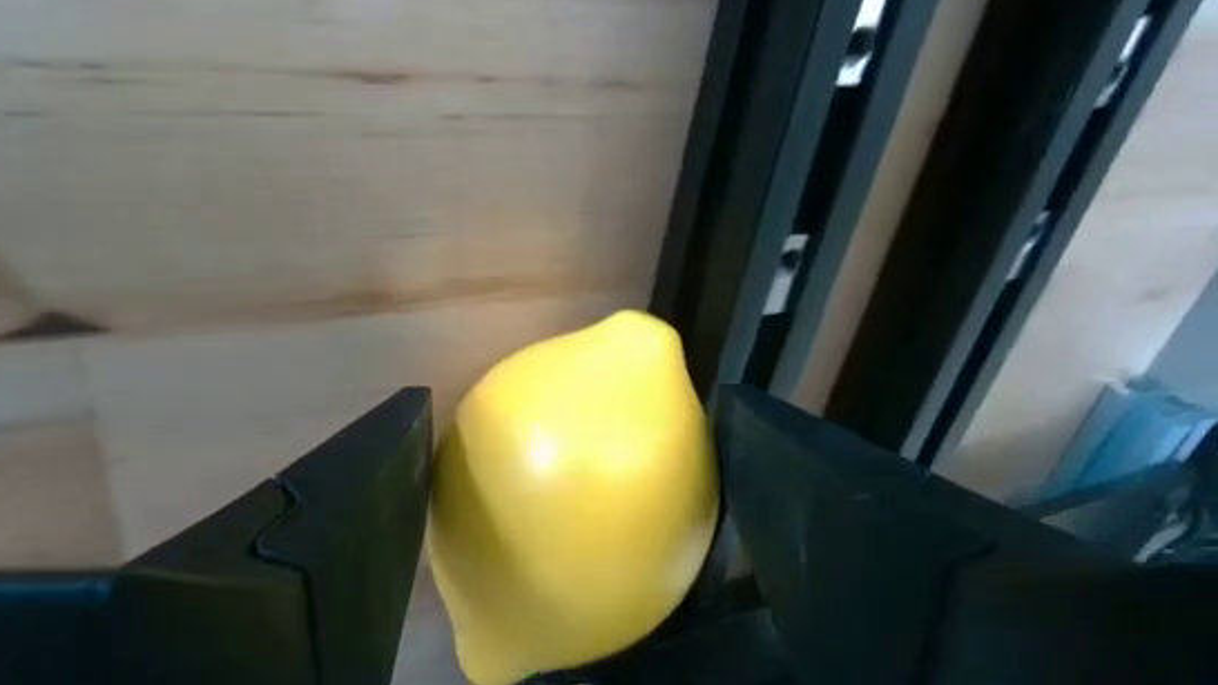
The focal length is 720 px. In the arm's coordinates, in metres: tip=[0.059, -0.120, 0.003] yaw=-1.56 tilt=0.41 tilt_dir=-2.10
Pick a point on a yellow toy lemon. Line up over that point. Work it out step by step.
Yellow toy lemon: pixel (576, 462)
Spot straight below the gripper: (588, 409)
Gap right in the image ~ -0.005 m
Gap up in the image ~ -0.001 m
Image right, in the arm's axes = (cos(yaw), sin(yaw)) = (cos(-1.56), sin(-1.56)) = (0.011, -1.000)
Image up, in the arm's axes = (-sin(yaw), cos(yaw)) = (1.000, 0.011)
Move = gap right * image right + gap up * image up = -0.005 * (0.011, -1.000) + (-0.001) * (1.000, 0.011) = (-0.001, 0.005) m
Goal = tip + move = (0.059, -0.120) + (-0.001, 0.005) = (0.058, -0.115) m
Distance to move = sqrt((-0.001)**2 + 0.005**2) = 0.005 m
Lined up to begin with (within 0.02 m)? 0.005 < 0.02, so yes
